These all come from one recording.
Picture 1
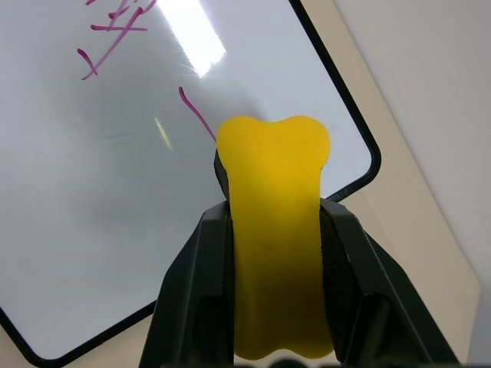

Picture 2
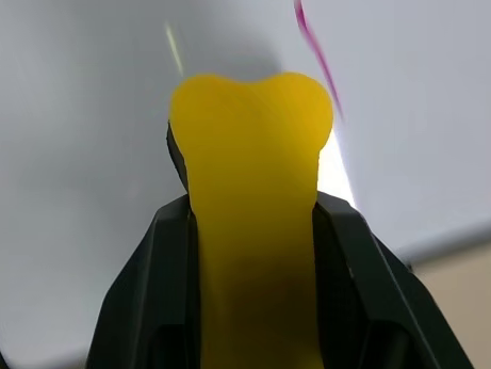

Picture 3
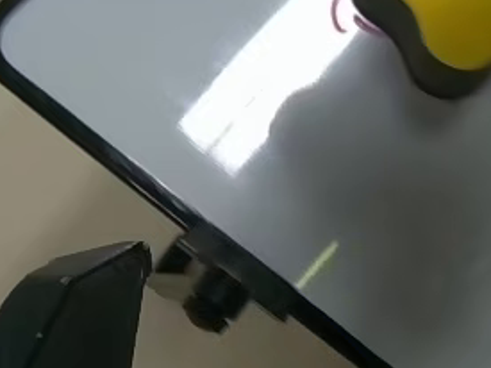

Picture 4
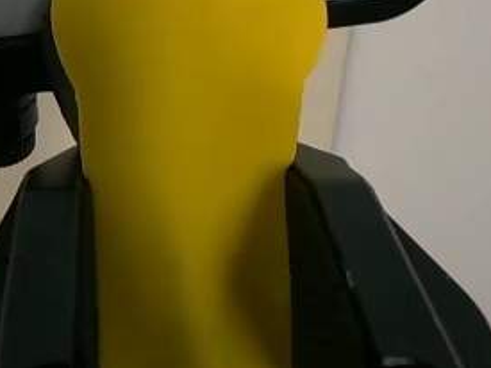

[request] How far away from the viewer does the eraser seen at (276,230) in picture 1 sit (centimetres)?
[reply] 7.9 centimetres or so.
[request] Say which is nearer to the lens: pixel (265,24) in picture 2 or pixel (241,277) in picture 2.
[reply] Looks like pixel (241,277) in picture 2.
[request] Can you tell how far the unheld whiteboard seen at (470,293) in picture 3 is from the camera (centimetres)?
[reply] Estimated at 16.0 centimetres.
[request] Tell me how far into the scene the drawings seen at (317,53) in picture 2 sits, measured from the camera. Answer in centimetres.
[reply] Around 13.3 centimetres.
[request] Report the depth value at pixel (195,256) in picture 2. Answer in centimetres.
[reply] Its depth is about 7.6 centimetres.
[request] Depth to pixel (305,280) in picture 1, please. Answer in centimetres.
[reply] I'd say 7.8 centimetres.
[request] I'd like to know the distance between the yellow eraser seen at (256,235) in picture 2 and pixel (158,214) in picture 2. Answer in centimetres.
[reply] 2.0 centimetres
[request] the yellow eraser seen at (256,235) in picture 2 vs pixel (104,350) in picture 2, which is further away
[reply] I think the yellow eraser seen at (256,235) in picture 2.
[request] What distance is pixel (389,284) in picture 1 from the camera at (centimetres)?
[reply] Approximately 6.2 centimetres.
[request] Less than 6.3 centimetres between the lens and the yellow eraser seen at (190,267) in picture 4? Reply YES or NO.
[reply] NO
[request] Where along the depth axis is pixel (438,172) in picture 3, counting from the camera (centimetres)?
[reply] Close to 16.5 centimetres.
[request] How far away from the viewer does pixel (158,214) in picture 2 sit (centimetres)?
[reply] 8.5 centimetres or so.
